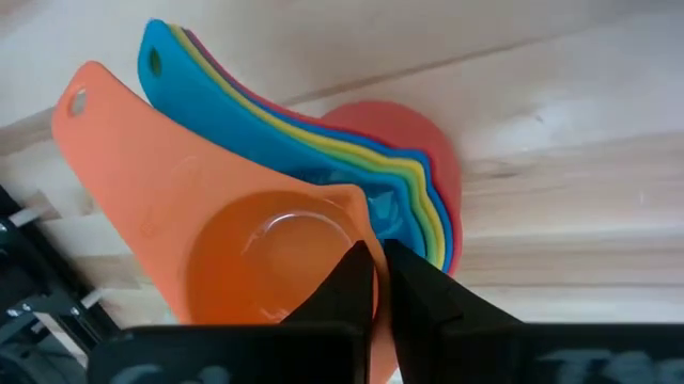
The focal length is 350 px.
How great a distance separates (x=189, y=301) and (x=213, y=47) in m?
0.134

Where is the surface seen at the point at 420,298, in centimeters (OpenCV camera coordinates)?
(1.5, 2.0, 6.8)

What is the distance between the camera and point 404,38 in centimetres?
14.4

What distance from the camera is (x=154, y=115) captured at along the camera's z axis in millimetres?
106

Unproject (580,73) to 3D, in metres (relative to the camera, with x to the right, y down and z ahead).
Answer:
(0.089, -0.046, 0.129)

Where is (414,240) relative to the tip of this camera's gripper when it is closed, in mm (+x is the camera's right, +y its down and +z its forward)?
(12, -4, 3)

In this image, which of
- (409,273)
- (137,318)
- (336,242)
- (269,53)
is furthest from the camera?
(137,318)

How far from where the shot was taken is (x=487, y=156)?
15.7cm

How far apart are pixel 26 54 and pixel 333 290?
285 mm

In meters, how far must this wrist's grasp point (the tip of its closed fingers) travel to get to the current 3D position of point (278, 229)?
0.033

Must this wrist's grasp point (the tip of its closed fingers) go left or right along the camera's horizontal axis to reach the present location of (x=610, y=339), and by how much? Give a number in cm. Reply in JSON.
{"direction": "right", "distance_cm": 1.7}

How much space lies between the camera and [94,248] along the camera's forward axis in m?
0.328

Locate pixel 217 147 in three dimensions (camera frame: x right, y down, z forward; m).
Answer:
(-0.038, -0.014, 0.102)

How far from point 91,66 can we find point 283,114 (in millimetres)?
65

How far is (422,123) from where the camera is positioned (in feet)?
0.516

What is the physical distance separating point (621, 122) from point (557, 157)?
0.081ft

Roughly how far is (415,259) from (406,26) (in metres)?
0.102

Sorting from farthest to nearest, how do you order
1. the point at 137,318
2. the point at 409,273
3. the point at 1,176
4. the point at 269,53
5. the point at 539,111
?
the point at 137,318 → the point at 1,176 → the point at 269,53 → the point at 539,111 → the point at 409,273

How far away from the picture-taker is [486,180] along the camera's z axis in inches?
6.40

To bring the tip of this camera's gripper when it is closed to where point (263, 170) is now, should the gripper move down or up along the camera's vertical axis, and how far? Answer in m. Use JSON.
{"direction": "up", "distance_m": 0.026}

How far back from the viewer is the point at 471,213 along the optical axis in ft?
0.572

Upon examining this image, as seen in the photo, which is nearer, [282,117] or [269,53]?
[282,117]

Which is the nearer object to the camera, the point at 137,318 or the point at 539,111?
the point at 539,111

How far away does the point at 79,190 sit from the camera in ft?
0.944

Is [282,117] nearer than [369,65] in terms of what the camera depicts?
Yes

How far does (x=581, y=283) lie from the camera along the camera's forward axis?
172mm

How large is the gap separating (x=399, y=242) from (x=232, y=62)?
13.3cm
